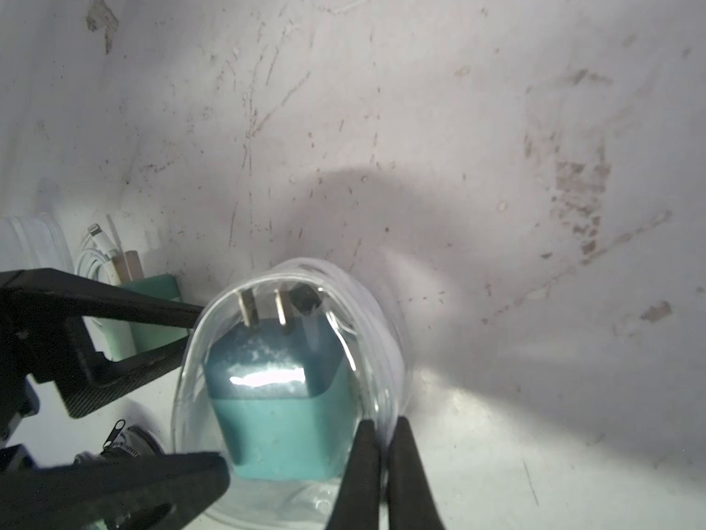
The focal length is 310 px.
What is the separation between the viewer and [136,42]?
0.174 m

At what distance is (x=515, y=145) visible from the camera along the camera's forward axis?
0.280ft

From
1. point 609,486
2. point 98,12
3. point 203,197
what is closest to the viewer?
point 609,486

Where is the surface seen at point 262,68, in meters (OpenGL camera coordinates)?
(-0.037, 0.075, -0.130)

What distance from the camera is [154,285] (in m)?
0.182

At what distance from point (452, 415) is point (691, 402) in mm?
66

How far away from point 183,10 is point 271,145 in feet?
0.258

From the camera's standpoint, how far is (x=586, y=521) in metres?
0.092

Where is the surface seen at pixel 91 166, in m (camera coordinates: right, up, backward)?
(-0.175, 0.062, -0.225)

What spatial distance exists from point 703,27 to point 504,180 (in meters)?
0.050

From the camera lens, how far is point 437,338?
0.357 ft

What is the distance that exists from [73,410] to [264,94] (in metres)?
0.163

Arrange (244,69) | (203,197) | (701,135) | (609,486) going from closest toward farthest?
(701,135) → (609,486) → (244,69) → (203,197)

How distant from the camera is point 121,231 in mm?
218

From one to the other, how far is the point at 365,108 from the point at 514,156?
5.3cm

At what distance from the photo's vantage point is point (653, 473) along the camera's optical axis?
0.080 m

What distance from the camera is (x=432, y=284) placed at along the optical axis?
106 millimetres

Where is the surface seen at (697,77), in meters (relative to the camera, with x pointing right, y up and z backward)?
(0.079, 0.040, -0.063)

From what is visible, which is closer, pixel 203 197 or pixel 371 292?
pixel 371 292

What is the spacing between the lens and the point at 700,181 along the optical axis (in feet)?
0.215

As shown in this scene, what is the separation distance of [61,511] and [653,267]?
0.157 meters

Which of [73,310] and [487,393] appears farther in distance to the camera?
[73,310]

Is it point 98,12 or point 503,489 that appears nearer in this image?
point 503,489
